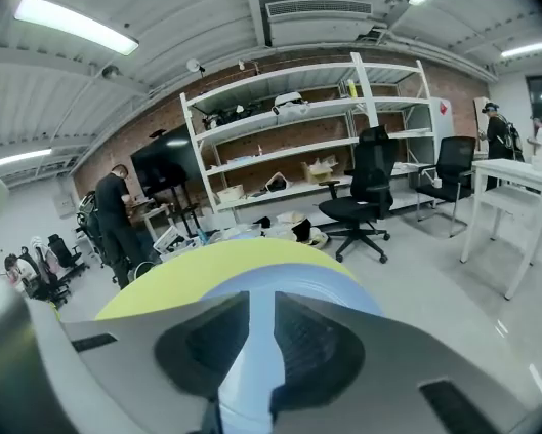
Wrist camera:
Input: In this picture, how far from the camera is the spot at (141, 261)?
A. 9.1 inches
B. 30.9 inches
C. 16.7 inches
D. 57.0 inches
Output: D
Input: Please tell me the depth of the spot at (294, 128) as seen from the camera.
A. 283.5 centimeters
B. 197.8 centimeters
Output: B
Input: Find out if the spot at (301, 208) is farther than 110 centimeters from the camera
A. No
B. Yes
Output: B
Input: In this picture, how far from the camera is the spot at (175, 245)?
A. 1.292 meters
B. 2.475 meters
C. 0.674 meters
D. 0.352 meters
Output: A
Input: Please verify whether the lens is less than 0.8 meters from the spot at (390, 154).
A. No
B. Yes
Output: A
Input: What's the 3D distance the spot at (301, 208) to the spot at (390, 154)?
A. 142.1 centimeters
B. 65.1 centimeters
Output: A
